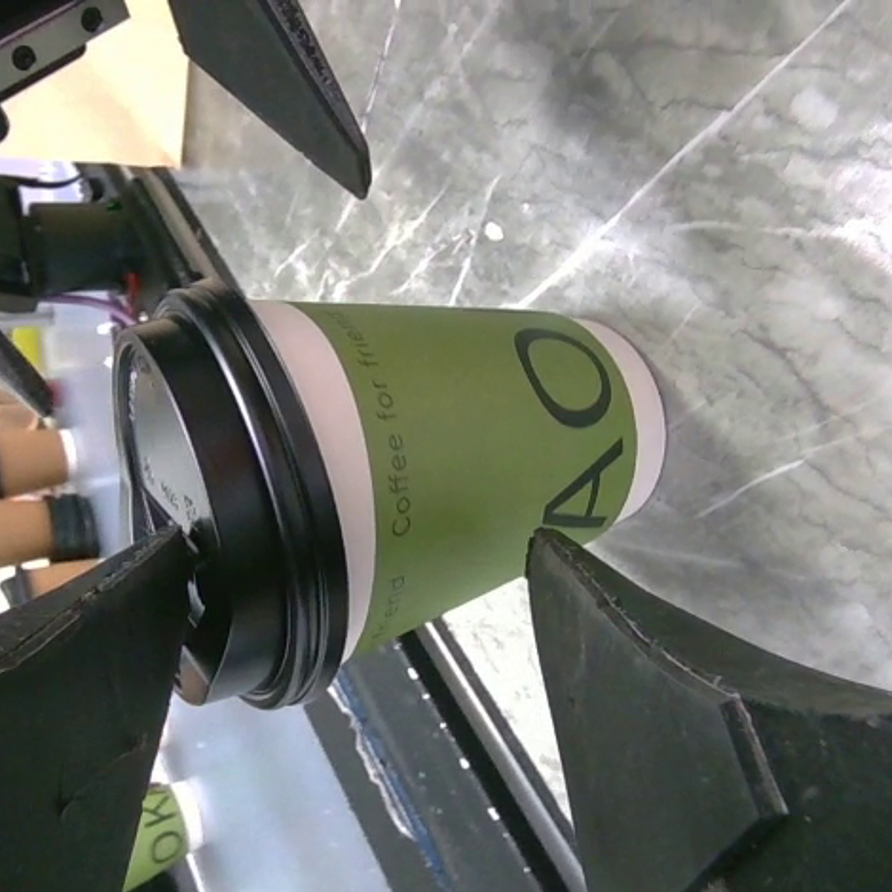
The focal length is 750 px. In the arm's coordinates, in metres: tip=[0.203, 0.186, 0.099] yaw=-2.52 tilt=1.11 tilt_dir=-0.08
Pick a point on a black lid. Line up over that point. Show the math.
Black lid: at (217, 446)
Spot straight below the gripper: (629, 481)
Gap right in the image ≈ 0.002 m
Gap up in the image ≈ 0.024 m
Image right, in the arm's axes = (cos(yaw), sin(yaw)) = (cos(-2.52), sin(-2.52)) = (-0.813, -0.582)
Image up, in the arm's axes = (-sin(yaw), cos(yaw)) = (0.582, -0.813)
Move = gap right × image right + gap up × image up = 0.002 × (-0.813, -0.582) + 0.024 × (0.582, -0.813) = (0.012, -0.021) m
Target = tip + move = (0.203, 0.186) + (0.012, -0.021) = (0.215, 0.165) m
Length of the move = √(0.012² + (-0.021)²) = 0.024 m
Lined up before moving (within 0.02 m)? 0.024 ≥ 0.02, so no
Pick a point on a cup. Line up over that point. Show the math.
Cup: at (361, 464)
Spot straight below the gripper: (629, 481)
Gap right in the image ≈ 0.010 m (measured in the arm's xy plane; from this camera angle, the point appears left of the landing spot)
Gap up in the image ≈ 0.020 m
Image right, in the arm's axes = (cos(yaw), sin(yaw)) = (cos(-2.52), sin(-2.52)) = (-0.813, -0.582)
Image up, in the arm's axes = (-sin(yaw), cos(yaw)) = (0.582, -0.813)
Move = gap right × image right + gap up × image up = 0.010 × (-0.813, -0.582) + 0.020 × (0.582, -0.813) = (0.004, -0.022) m
Target = tip + move = (0.203, 0.186) + (0.004, -0.022) = (0.207, 0.164) m
Length of the move = √(0.004² + (-0.022)²) = 0.022 m
Lined up before moving (within 0.02 m)? 0.022 ≥ 0.02, so no
